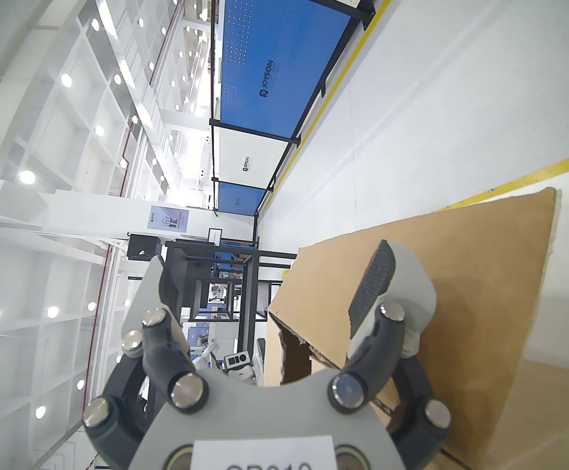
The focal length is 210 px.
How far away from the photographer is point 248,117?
250.7 centimetres

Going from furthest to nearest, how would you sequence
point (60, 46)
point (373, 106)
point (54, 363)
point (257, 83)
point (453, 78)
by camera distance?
point (54, 363) → point (60, 46) → point (257, 83) → point (373, 106) → point (453, 78)

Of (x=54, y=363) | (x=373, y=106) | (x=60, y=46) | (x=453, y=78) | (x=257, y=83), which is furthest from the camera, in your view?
(x=54, y=363)

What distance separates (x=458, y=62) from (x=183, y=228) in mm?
3884

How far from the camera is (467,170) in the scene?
78.2 cm

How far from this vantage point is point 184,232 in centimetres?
378.3

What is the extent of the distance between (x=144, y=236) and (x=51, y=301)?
6.816 ft

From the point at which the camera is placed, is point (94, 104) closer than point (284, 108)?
No

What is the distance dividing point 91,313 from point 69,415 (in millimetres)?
2025

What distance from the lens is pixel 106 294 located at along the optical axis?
187.49 inches

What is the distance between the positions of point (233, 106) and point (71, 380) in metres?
5.91

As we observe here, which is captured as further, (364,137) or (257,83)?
(257,83)

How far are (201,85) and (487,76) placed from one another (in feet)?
23.30

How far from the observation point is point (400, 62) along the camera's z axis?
1145 mm

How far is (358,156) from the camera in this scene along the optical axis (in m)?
1.51

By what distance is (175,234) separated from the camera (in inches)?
147.87

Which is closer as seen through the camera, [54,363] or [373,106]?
[373,106]

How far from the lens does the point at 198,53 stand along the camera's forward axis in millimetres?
5816

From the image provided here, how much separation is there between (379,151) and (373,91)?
47.2 centimetres

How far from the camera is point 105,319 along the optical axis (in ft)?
15.45

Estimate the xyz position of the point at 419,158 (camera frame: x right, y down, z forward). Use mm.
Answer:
(688, -393, 1004)

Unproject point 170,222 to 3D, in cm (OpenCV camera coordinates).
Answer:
(-187.3, -29.4, 375.7)

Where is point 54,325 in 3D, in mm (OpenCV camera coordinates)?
(-4134, 1544, 3809)
